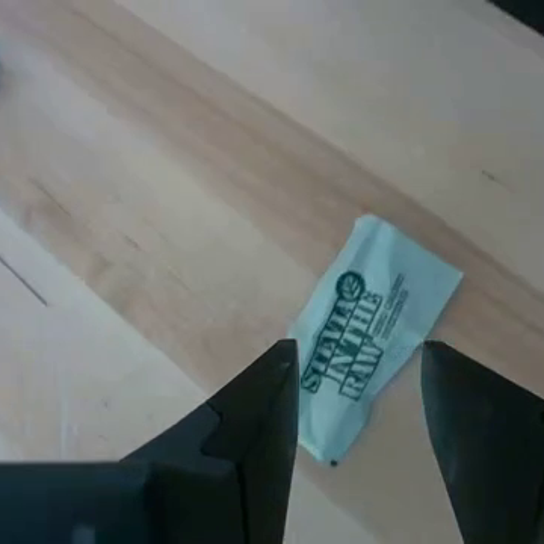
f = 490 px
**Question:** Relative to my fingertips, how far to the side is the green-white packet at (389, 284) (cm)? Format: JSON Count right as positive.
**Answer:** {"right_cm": 0.9}

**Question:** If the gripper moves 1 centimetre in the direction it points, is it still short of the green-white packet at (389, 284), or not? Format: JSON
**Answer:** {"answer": true}

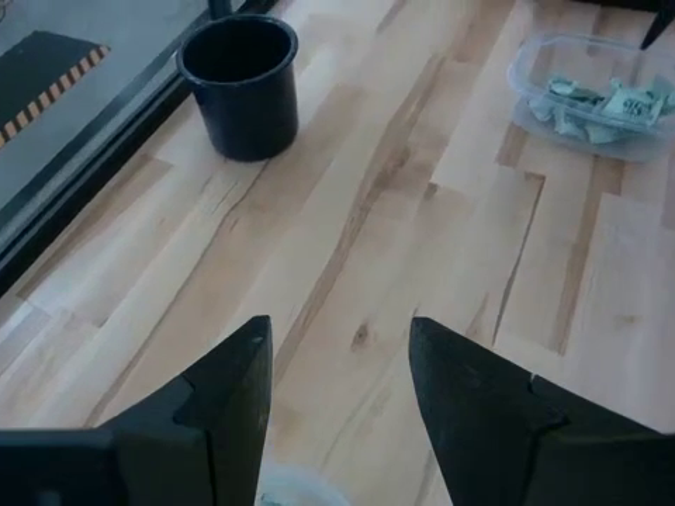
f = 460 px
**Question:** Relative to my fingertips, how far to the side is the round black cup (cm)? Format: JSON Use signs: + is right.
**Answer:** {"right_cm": -7.2}

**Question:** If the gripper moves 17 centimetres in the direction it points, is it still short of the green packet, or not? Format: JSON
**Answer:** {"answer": true}

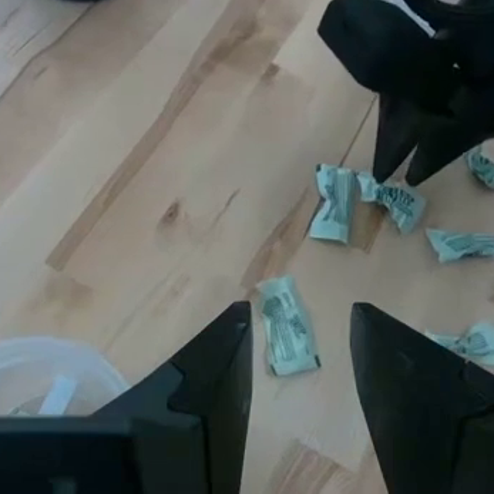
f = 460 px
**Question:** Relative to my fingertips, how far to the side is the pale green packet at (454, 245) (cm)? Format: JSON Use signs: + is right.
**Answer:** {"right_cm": 12.2}

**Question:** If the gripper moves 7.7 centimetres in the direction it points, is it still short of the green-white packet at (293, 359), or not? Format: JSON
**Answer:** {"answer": true}

